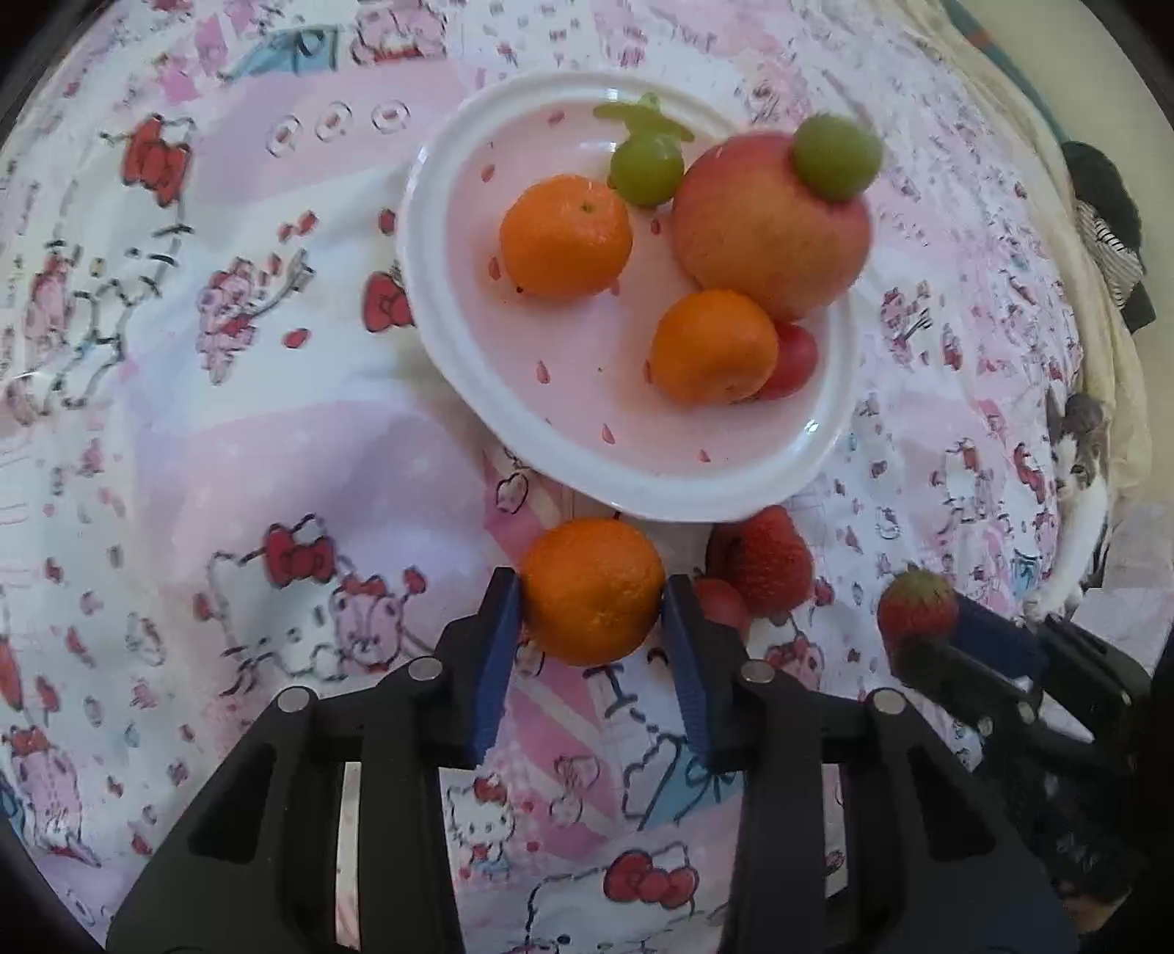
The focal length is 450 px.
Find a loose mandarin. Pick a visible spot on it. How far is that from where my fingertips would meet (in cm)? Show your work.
Where the fingertips would meet: pixel (588, 588), depth ≈ 13.1 cm
Loose mandarin: pixel (593, 586), depth ≈ 11.1 cm
Forward = object depth − fingertip depth = 11.1 − 13.1 = -2.0 cm
Right of the fingertips ≈ 0.1 cm
Down from the fingertips ≈ -0.6 cm
Distance = √(forward² + right² + down²) = √((-2.0)² + 0.1² + (-0.6)²) = 2.1 cm
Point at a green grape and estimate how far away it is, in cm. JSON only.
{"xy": [836, 158], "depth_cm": 10.0}
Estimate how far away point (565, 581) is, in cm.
11.2
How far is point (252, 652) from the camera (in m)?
0.099
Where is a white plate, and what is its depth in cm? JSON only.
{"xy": [431, 307], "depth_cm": 11.6}
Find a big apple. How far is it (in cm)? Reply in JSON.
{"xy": [764, 220], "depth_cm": 12.2}
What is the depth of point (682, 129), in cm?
16.6
